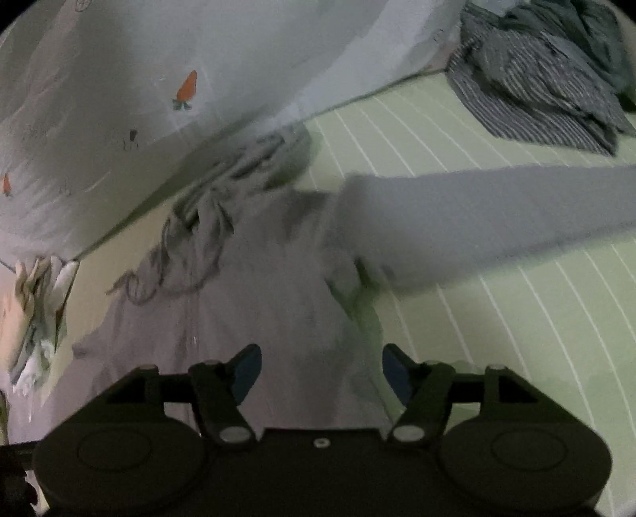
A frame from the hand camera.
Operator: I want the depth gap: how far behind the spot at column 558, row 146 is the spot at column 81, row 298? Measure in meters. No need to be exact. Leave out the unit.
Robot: 0.20
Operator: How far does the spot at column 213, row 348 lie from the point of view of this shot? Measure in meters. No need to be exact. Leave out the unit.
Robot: 0.25
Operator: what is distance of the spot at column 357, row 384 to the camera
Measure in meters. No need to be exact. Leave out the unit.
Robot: 0.19
